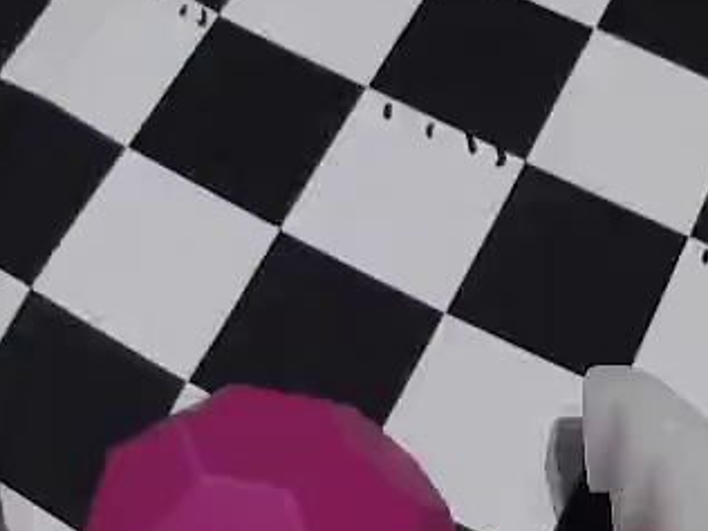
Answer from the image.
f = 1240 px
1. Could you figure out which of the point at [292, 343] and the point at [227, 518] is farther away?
Ranking the point at [292, 343] and the point at [227, 518] by depth, the farther comes out as the point at [292, 343].
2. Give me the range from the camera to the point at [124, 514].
From where the picture was taken, the point at [124, 514] is about 93 mm away.
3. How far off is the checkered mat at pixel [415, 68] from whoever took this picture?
Judging by eye, the checkered mat at pixel [415, 68] is 141 mm from the camera.
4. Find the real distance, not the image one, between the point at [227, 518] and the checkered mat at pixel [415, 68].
Measured in 3D, the distance from the point at [227, 518] to the checkered mat at pixel [415, 68] is 68 mm.
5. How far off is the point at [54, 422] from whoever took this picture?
The camera is separated from the point at [54, 422] by 126 mm.
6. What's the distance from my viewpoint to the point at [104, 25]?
Seen from the camera, the point at [104, 25] lies at a depth of 144 mm.
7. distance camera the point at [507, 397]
The point at [507, 397] is at a depth of 125 mm.
